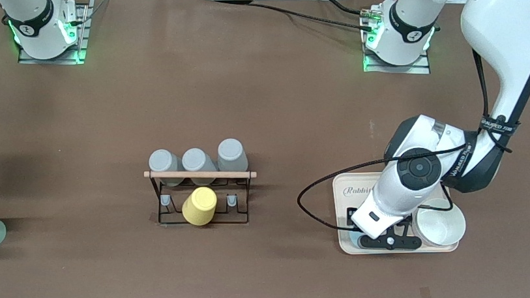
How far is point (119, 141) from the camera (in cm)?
118.7
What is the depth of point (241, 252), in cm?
108.3
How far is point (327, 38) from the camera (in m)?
1.29
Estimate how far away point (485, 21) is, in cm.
63.0
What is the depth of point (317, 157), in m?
1.17
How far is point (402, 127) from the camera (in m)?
0.76
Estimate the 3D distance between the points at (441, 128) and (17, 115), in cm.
107.9
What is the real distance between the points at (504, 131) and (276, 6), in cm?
85.5
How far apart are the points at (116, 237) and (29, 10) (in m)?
0.64
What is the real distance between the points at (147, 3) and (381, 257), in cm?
103.2
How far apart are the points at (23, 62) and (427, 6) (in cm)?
112.7
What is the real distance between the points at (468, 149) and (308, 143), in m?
0.51
